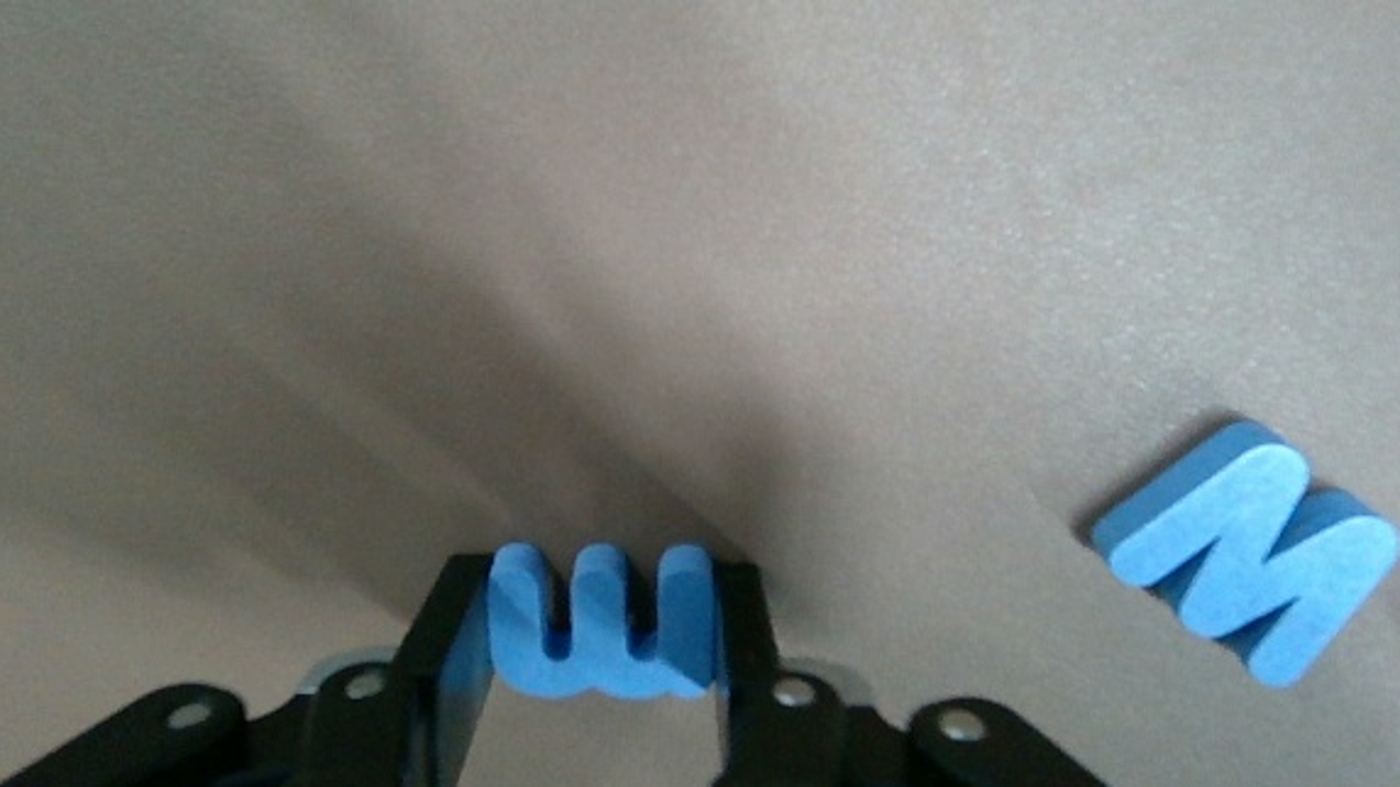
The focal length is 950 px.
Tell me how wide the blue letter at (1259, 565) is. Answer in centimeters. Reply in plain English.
A grasp on the blue letter at (1259, 565) requires a jaw opening of about 3.7 centimeters.

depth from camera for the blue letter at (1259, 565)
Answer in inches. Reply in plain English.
In camera coordinates, the blue letter at (1259, 565) has a depth of 5.6 inches.

